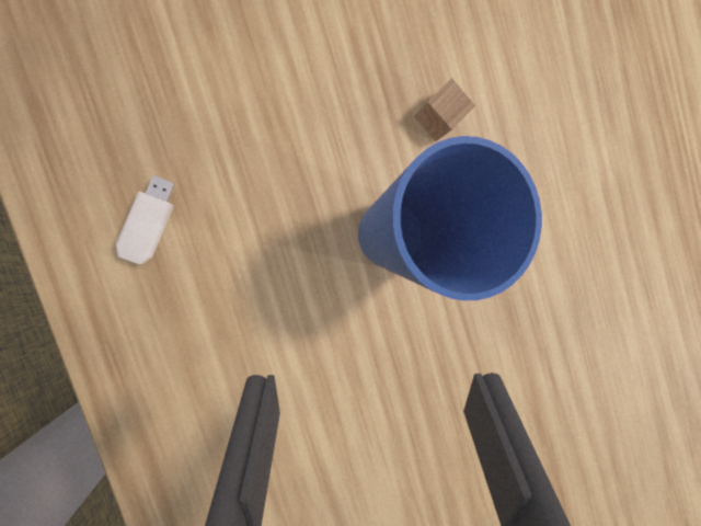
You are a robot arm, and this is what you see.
> Can you tell how far the cube at (445, 110) is from the camera? Round it. Tell me briefly.
Roughly 23 cm from the viewpoint.
> Estimate the real-world distance between the surface at (624, 247) and the plug at (146, 221). Round it. Tell me briefly.
Around 35 cm, point to point.
> Which of the plug at (146, 221) or the surface at (624, 247) is the shorter distance from the camera? Tell me briefly.
The plug at (146, 221), I think.
> I want to know how far the surface at (627, 504) is from the camera. Round it. Answer in a sentence.
I'd estimate 29 cm.
